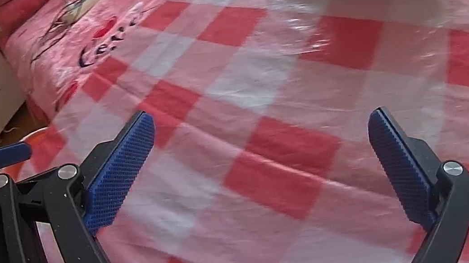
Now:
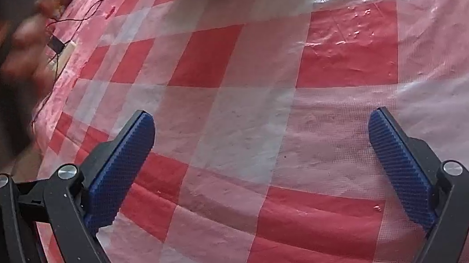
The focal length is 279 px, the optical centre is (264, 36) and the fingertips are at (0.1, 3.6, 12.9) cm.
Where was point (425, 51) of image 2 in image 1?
out of view
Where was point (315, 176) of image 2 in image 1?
out of view
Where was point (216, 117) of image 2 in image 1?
[370, 96]
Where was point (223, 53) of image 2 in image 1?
[367, 41]
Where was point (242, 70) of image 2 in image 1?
[391, 60]
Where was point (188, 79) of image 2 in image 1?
[329, 57]
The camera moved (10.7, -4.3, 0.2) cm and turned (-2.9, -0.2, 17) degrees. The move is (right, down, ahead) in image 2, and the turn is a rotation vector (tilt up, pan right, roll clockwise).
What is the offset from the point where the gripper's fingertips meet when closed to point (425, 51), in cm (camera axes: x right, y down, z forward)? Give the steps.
Match in image 1: out of view, so can't triangulate
Depth ≈ 12.5 cm
Right of the camera ≈ 8.2 cm
Down from the camera ≈ 0.7 cm
From the fingertips = (right, down, depth) - fingertips = (8.2, 0.7, 12.5) - (0.1, 3.6, 12.9) = (8.1, -2.9, -0.4) cm
Between the fingers? no
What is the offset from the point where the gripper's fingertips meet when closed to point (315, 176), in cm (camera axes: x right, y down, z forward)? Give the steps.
Match in image 1: out of view, so can't triangulate
Depth ≈ 11.6 cm
Right of the camera ≈ 2.4 cm
Down from the camera ≈ 6.5 cm
From the fingertips = (right, down, depth) - fingertips = (2.4, 6.5, 11.6) - (0.1, 3.6, 12.9) = (2.3, 2.9, -1.3) cm
Between the fingers? no
